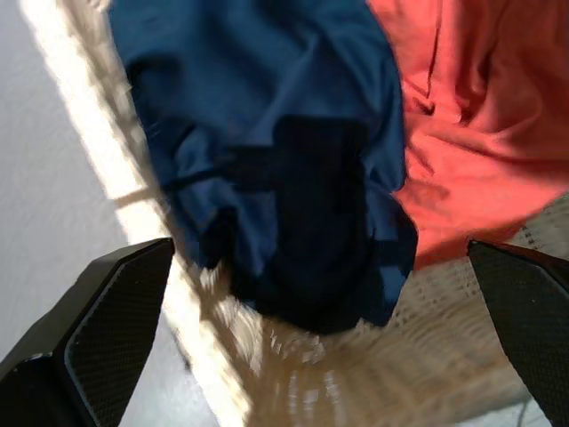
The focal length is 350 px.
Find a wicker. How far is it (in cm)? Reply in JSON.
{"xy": [436, 368], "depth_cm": 19.8}
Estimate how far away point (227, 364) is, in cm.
17.3
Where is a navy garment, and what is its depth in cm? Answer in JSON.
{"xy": [269, 98], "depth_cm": 17.5}
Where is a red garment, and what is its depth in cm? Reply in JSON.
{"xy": [484, 70], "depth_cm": 17.4}
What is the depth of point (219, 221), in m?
0.197
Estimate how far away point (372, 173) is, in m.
0.198
